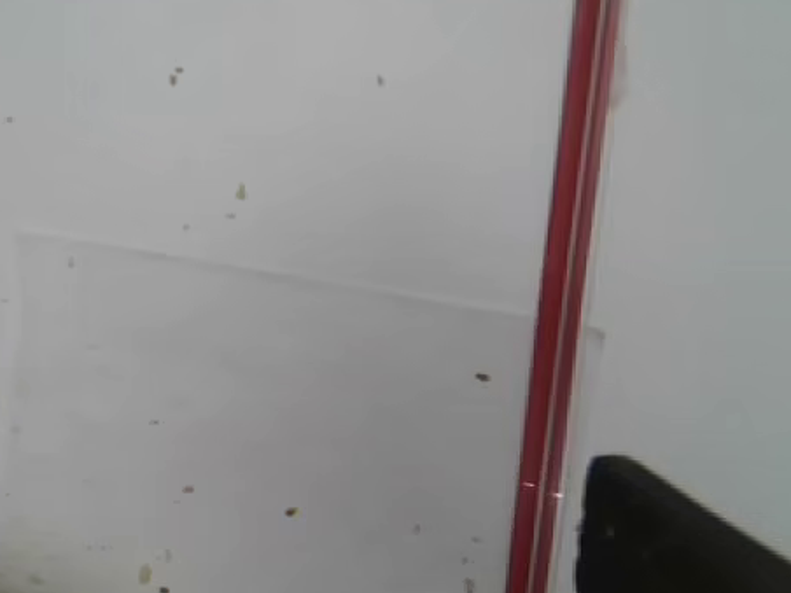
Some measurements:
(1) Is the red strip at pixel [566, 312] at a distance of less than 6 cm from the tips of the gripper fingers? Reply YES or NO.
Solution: NO.
